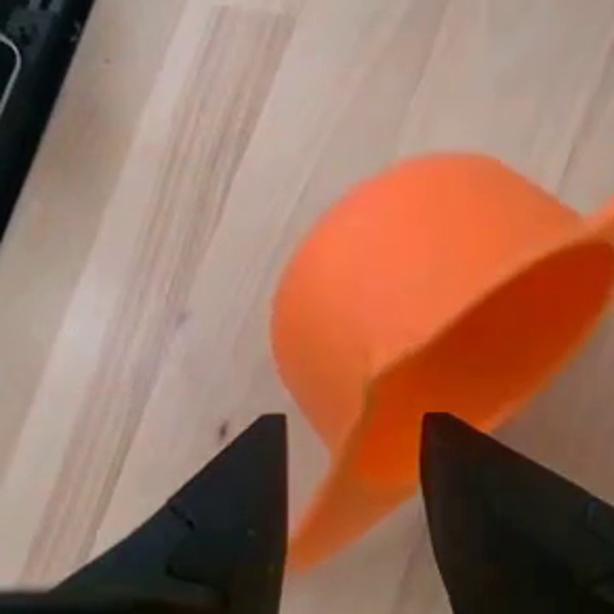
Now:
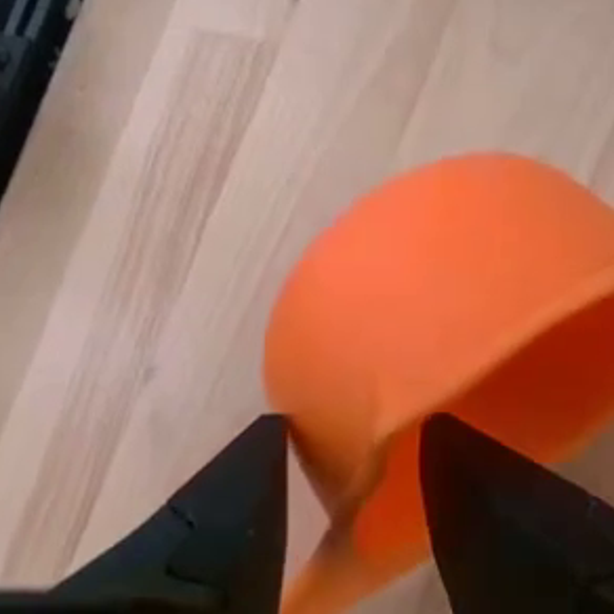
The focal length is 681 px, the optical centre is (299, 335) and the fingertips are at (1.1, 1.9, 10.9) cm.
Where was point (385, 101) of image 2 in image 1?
[395, 72]
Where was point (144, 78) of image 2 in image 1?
[166, 51]
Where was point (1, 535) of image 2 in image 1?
[42, 479]
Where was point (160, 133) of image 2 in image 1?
[184, 102]
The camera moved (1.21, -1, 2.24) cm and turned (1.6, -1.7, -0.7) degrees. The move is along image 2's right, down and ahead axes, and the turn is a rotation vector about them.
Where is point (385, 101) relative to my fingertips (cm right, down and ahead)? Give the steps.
Match in image 1: (395, 72)
Lens distortion: small
Without the rotation = (395, 72) rotated by (-1.6, 1.7, 0.7) degrees = (418, 94)
Disparity in x = 418 − 385 = 33 px
Pixels from centre = 418 − 299 = 119 px
Depth = (focal length × move right − pixels from centre × move ahead) / disparity = (681 × 1.21 − 119 × 2.24) / 33 = (824.01 − 266.56) / 33 = 557.45 / 33 = 16.9 cm
Right of the camera = (x − centre x) × depth / focal length = (385 − 299) × 16.9 / 681 = 2.1 cm
Down from the camera = (y − centre y) × depth / focal length = (101 − 335) × 16.9 / 681 = -5.8 cm
Offset = (right, down, depth) − fingertips = (2.1, -5.8, 16.9) − (1.1, 1.9, 10.9) = (1.0, -7.7, 6.0) cm
If I closed now, would that point be between the fingertips? no
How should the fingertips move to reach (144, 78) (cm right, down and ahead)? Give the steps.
Match in image 1: (166, 51)
Lens distortion: small
Without the rotation = (166, 51) rotated by (-1.6, 1.7, 0.7) degrees = (192, 73)
Disparity in x = 192 − 144 = 48 px
Pixels from centre = 192 − 299 = -107 px
Depth = (focal length × move right − pixels from centre × move ahead) / disparity = (681 × 1.21 − (-107) × 2.24) / 48 = (824.01 − (-239.68)) / 48 = 1063.69 / 48 = 22.2 cm
Right of the camera = (x − centre x) × depth / focal length = (144 − 299) × 22.2 / 681 = -5.1 cm
Down from the camera = (y − centre y) × depth / focal length = (78 − 335) × 22.2 / 681 = -8.4 cm
Offset = (right, down, depth) − fingertips = (-5.1, -8.4, 22.2) − (1.1, 1.9, 10.9) = (-6.2, -10.3, 11.3) cm
If I closed now, would that point be between the fingertips? no
